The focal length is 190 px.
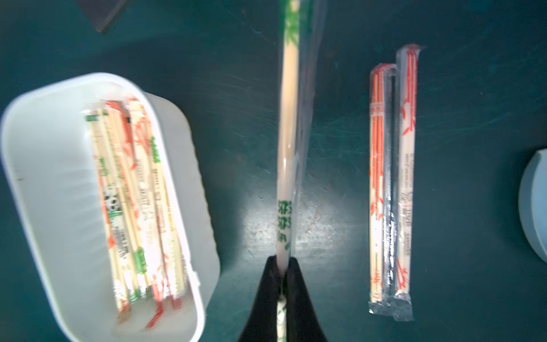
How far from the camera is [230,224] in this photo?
0.22 m

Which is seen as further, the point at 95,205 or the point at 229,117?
the point at 95,205

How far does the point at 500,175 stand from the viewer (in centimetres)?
18.1

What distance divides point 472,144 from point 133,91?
301 mm

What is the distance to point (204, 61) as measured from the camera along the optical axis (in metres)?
0.20

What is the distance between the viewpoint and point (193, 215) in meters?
0.18

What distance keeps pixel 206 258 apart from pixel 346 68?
224mm

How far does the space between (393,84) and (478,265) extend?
191mm

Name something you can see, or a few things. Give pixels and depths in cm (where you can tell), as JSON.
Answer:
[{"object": "storage box", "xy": [38, 154]}, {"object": "laid-out pairs", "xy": [390, 189], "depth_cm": 19.3}, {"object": "table", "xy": [236, 103], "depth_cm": 20.4}]

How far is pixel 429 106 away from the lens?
18.1 centimetres

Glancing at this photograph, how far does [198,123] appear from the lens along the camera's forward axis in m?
0.21

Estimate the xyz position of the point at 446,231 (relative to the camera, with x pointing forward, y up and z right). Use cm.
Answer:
(19.4, -6.4, 17.5)

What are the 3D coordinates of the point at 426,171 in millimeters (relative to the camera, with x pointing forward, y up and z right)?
(189, -7, 152)

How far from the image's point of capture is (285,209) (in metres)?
0.08

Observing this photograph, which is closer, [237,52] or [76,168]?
[237,52]

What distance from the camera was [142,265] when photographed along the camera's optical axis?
224 mm

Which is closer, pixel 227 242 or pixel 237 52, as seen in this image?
pixel 237 52

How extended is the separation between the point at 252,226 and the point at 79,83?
19.8cm
